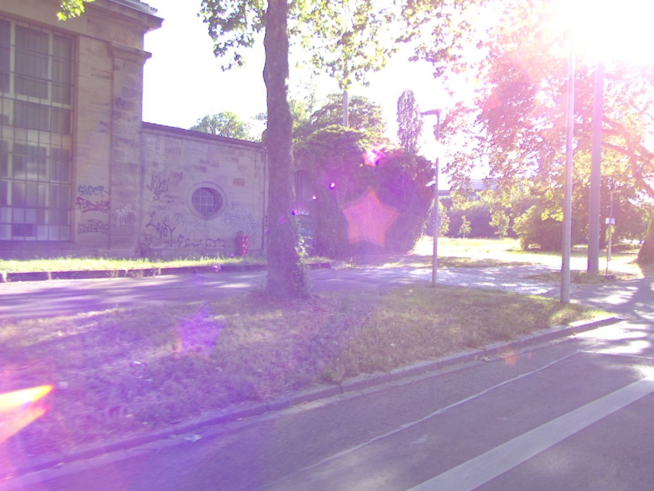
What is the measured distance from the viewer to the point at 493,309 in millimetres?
10686

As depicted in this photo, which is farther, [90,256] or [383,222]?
[383,222]

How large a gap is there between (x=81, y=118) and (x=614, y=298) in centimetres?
1611

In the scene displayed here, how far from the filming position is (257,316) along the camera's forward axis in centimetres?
780

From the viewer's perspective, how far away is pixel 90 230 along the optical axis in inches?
628

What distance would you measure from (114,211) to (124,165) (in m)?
1.50

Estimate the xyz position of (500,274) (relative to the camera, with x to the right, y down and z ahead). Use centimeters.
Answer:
(612, 100, 2043)

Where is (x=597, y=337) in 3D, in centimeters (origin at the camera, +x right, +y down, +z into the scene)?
(445, 147, 973)

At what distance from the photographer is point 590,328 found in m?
11.0

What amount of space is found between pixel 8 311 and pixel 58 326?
6.91 feet

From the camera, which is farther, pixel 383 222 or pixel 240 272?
pixel 383 222

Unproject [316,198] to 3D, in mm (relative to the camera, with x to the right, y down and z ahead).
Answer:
(-528, -2115, 25415)

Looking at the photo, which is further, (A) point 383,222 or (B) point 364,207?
(A) point 383,222

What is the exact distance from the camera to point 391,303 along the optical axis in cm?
981

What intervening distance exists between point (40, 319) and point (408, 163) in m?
23.3

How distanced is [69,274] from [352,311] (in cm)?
723

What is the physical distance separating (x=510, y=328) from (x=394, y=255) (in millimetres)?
17597

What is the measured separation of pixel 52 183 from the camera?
15377 millimetres

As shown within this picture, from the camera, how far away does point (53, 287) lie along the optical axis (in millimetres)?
10609

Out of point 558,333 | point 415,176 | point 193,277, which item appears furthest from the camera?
point 415,176

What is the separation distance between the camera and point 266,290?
30.5 feet

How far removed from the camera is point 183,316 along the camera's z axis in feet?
24.0

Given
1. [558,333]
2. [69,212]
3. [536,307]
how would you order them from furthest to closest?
[69,212] → [536,307] → [558,333]
